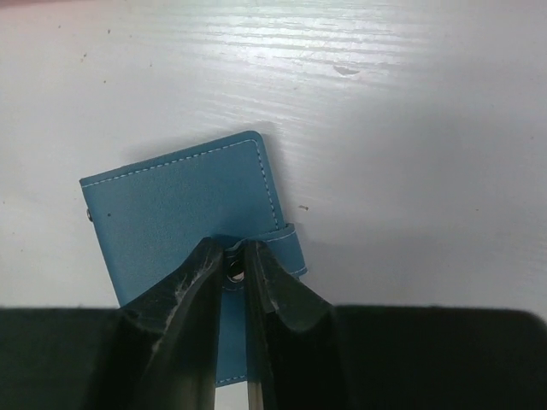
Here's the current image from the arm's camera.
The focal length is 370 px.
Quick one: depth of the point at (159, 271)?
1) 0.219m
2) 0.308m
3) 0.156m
3) 0.156m
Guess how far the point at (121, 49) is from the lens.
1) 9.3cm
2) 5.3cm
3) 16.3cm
3) 16.3cm
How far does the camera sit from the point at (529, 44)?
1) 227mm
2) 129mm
2) 129mm
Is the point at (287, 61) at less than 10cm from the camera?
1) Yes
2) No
2) No
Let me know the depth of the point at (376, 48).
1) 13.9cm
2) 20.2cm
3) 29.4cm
1) 13.9cm
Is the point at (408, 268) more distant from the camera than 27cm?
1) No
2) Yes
1) No
